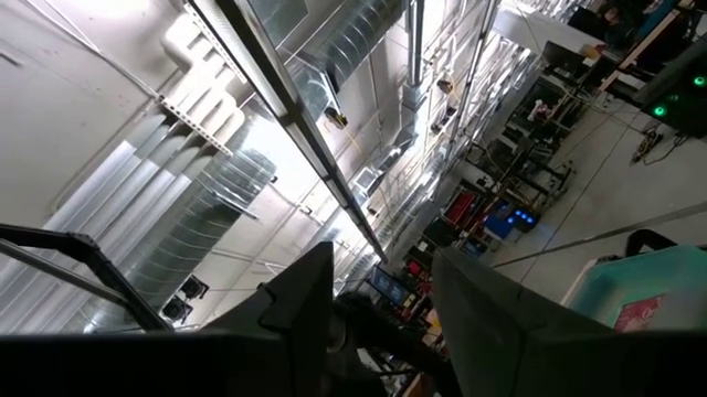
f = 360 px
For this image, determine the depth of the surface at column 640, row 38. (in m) approx. 2.900 meters
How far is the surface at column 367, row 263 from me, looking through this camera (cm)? approx. 584.8 centimeters
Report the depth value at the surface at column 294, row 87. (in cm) approx. 215.0 centimeters
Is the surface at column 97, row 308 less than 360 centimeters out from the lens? yes
